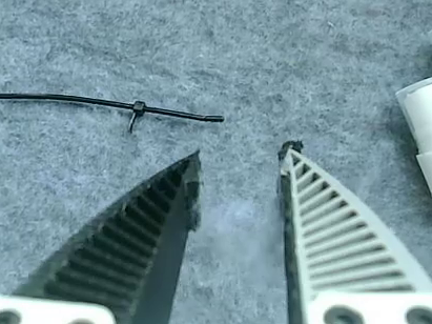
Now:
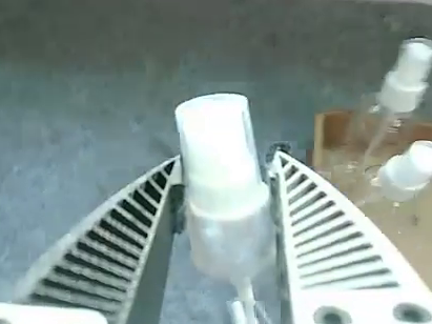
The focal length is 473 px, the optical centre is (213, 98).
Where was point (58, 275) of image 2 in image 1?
on the gripper
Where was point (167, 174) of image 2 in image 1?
on the gripper
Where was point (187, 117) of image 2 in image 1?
moved
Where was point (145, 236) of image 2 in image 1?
on the gripper
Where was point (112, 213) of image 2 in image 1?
on the gripper
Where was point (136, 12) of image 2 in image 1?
out of view
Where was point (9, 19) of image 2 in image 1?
out of view
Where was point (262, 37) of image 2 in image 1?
out of view
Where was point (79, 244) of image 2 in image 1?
on the gripper
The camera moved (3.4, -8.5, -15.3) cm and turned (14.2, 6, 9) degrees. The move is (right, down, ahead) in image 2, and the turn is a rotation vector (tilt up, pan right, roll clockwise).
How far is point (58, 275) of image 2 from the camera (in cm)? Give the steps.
Match in image 1: it moves with the camera, so can't triangulate
Estimated depth ~ 9.0 cm
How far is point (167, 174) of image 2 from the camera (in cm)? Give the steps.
Match in image 1: it moves with the camera, so can't triangulate
Estimated depth ~ 13.3 cm
